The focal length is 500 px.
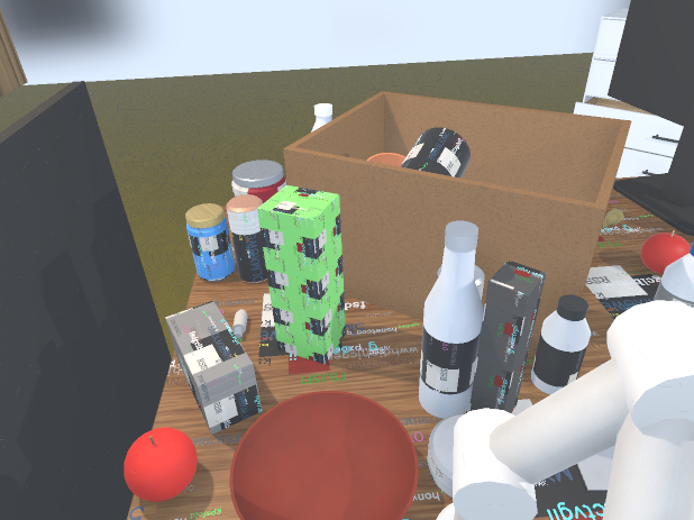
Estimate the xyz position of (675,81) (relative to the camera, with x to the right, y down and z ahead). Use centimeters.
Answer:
(61.0, -33.2, 93.8)

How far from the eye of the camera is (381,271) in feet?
2.314

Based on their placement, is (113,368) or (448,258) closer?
(448,258)

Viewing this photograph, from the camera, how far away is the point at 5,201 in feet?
2.071

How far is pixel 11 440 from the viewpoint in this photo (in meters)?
0.609

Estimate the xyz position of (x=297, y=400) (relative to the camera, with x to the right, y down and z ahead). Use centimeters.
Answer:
(-5.5, 15.3, 55.1)

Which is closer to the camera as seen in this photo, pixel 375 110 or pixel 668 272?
pixel 668 272

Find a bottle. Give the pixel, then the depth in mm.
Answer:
(451, 327), 497 mm

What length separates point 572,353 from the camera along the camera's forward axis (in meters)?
0.555

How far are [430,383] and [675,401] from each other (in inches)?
11.98

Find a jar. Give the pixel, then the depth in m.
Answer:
[210, 242], 0.763 m

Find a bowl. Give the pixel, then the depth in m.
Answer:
(325, 465), 0.523 m

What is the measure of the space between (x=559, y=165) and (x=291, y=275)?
48.2 centimetres

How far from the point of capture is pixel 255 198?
29.64 inches

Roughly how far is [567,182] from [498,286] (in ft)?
1.389

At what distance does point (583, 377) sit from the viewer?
0.322m

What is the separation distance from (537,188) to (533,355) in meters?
0.313

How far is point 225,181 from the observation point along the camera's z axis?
278.1 cm

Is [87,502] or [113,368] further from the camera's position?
[113,368]

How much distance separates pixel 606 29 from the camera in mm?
2102

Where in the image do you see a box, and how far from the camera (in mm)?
(215, 366), 542 mm
